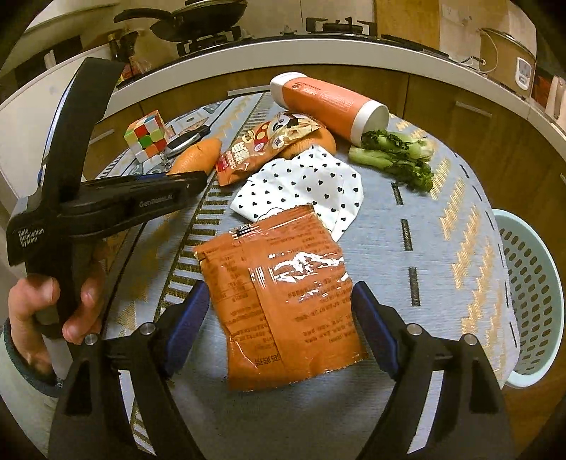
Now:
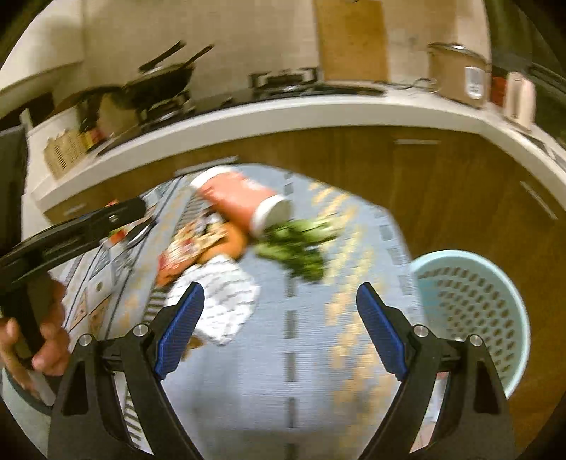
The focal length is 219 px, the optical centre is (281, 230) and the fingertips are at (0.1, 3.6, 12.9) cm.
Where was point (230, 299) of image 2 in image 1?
[332, 197]
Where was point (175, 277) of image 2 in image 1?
[245, 175]
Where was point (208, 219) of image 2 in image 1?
[292, 116]
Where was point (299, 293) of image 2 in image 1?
[407, 203]
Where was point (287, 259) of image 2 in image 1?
[389, 166]
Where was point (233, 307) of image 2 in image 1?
[336, 208]
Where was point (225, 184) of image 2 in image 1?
[313, 83]
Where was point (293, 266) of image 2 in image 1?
[393, 176]
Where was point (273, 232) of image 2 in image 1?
[372, 137]
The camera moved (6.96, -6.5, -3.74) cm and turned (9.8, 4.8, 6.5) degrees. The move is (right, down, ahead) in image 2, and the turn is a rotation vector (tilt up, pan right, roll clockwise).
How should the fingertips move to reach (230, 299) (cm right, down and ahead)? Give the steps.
In image 1: (332, 197)
Lens distortion: small
Corrected for the turn = (332, 197) rotated by (-9.8, -4.8, -6.5) degrees = (311, 230)
Parallax in x = 311 - 230 = 81 px
Pixels from centre = 311 - 281 = 30 px
Depth = (focal length * move right - pixels from centre * move ahead) / parallax = (219 * 6.96 - 30 * (-3.74)) / 81 = (1524.24 - (-112.2)) / 81 = 1636.44 / 81 = 20.2 cm
Right of the camera: about -5.0 cm
Down from the camera: about 6.7 cm
Offset = (right, down, depth) - fingertips = (-5.0, 6.7, 20.2) - (0.1, 3.6, 12.9) = (-5.1, 3.1, 7.3) cm
If I closed now, would that point be between the fingertips? no
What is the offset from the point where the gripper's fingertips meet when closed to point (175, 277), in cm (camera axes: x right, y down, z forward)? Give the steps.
In image 1: (245, 175)
Lens distortion: too large to triangulate
Estimated depth: about 22.4 cm
Right of the camera: about -12.2 cm
Down from the camera: about 5.4 cm
Offset = (right, down, depth) - fingertips = (-12.2, 5.4, 22.4) - (0.1, 3.6, 12.9) = (-12.3, 1.8, 9.5) cm
If I closed now, would that point be between the fingertips? no
